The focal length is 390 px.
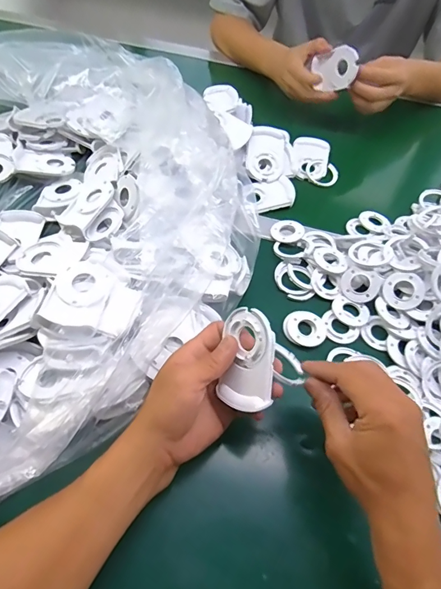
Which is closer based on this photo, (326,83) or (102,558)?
(102,558)

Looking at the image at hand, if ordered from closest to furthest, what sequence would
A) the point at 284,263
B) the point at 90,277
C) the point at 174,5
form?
the point at 90,277 → the point at 284,263 → the point at 174,5

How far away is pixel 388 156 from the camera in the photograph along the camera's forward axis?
0.879m

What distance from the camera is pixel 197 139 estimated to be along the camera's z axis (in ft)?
1.528

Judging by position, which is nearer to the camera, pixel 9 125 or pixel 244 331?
pixel 244 331

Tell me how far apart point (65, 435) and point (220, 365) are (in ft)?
0.529

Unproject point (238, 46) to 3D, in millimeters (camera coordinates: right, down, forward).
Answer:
(33, -462, 731)

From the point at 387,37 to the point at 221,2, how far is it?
338 millimetres

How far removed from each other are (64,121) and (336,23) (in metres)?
0.573

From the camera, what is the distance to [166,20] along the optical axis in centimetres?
181.3

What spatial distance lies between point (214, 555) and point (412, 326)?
313 mm

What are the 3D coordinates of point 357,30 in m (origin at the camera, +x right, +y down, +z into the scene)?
(0.271, -0.522, 0.775)

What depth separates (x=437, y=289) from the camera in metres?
0.436

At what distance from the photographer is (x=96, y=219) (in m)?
0.487

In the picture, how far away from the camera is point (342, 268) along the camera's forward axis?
0.484m

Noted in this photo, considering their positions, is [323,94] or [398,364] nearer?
[398,364]

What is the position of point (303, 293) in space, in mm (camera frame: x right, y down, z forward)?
(101, -1, 480)

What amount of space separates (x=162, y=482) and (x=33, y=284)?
0.259 m

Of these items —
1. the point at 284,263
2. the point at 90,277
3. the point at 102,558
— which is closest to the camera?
the point at 102,558

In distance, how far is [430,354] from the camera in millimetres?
424

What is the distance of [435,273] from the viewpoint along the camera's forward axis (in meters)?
0.428

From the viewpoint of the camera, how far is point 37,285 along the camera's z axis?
17.47 inches

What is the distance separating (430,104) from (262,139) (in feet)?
1.344
